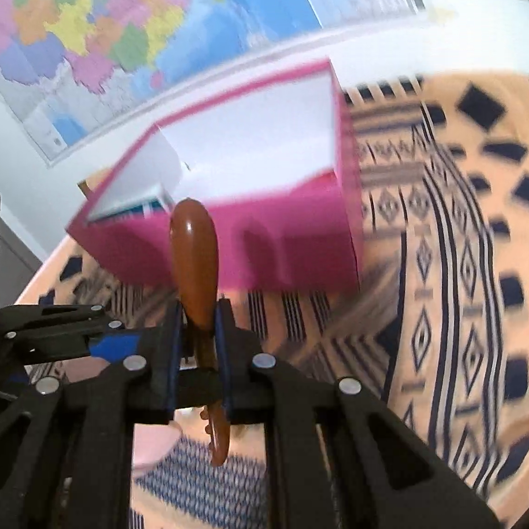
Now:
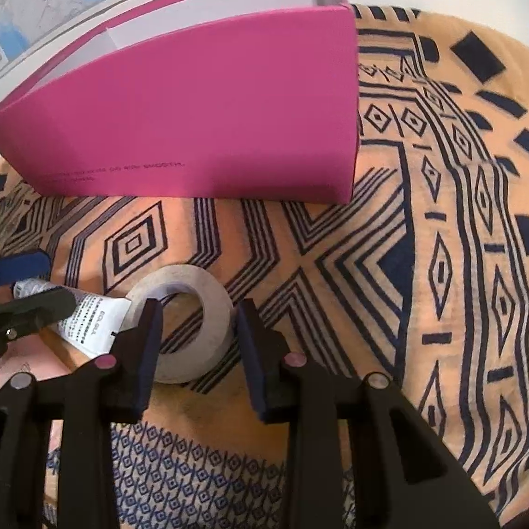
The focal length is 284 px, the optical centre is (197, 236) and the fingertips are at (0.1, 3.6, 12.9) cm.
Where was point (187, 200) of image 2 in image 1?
[243, 295]
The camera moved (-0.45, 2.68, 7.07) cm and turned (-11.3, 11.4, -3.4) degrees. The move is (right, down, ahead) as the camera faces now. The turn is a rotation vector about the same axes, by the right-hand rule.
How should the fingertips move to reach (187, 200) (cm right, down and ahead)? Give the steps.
In image 1: (243, 295)
Lens distortion: small
Corrected for the turn = (243, 295) rotated by (11.3, -11.4, 3.4) degrees = (184, 239)
Disparity in y = 239 - 200 = 39 px
Pixels from centre = 239 - 236 = 3 px
Depth = (focal length × move down - pixels from centre × move ahead) / disparity = (284 × 2.68 - 3 × 7.07) / 39 = (761.12 - 21.21) / 39 = 739.91 / 39 = 19.0 cm
Right of the camera = (x - centre x) × depth / focal length = (187 - 197) × 19.0 / 284 = -0.7 cm
Down from the camera = (y - centre y) × depth / focal length = (200 - 236) × 19.0 / 284 = -2.4 cm
Offset = (right, down, depth) - fingertips = (-0.7, -2.4, 19.0) - (0.1, 3.6, 12.9) = (-0.8, -6.0, 6.1) cm
Would closing now pinch that exact spot? no
